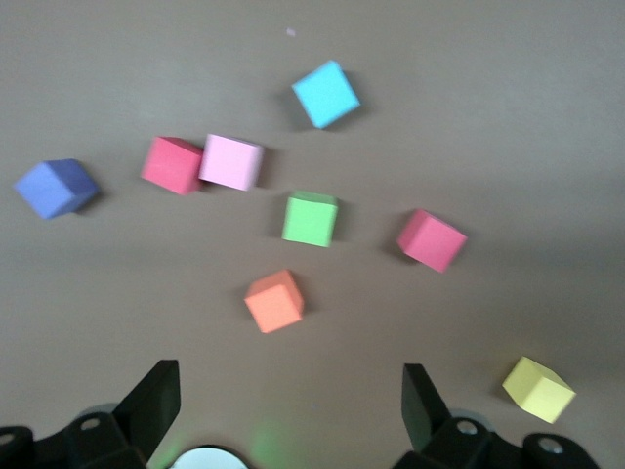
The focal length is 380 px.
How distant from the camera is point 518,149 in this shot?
538 millimetres

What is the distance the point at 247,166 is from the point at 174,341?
13.23 inches

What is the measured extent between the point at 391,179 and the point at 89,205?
18.11 inches

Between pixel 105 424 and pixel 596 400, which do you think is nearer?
pixel 105 424

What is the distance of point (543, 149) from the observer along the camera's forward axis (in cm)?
53.7

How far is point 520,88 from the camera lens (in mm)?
516

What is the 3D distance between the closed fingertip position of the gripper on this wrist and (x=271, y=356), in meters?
0.494

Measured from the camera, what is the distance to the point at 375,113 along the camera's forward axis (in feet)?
1.740

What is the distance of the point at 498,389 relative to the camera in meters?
0.638

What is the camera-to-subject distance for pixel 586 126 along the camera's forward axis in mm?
527

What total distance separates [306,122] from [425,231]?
225mm

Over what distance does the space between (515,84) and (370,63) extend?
20.1 centimetres

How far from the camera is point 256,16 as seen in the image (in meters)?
0.503

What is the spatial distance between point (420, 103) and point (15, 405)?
0.857 meters

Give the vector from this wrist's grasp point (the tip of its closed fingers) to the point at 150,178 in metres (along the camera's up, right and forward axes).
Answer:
(0.143, -0.210, 0.341)

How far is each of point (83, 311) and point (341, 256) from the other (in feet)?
1.436

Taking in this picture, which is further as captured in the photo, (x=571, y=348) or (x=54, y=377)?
(x=54, y=377)

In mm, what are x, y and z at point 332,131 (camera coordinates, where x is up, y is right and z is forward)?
(153, 24, 539)

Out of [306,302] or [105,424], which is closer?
[105,424]

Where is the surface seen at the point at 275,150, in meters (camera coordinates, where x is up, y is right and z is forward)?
(0.127, -0.057, 0.548)

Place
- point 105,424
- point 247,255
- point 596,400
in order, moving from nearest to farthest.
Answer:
point 105,424, point 247,255, point 596,400

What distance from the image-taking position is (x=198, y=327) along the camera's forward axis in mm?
625

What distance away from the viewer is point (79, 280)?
2.003 feet

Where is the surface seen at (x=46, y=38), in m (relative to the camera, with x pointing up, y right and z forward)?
(0.276, -0.371, 0.518)

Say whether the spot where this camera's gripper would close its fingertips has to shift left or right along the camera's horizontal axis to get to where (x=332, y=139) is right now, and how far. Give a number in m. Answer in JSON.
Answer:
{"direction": "right", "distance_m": 0.035}

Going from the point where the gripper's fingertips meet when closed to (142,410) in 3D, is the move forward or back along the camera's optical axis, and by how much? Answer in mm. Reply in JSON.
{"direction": "back", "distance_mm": 46}

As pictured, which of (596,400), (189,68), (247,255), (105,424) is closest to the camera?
(105,424)
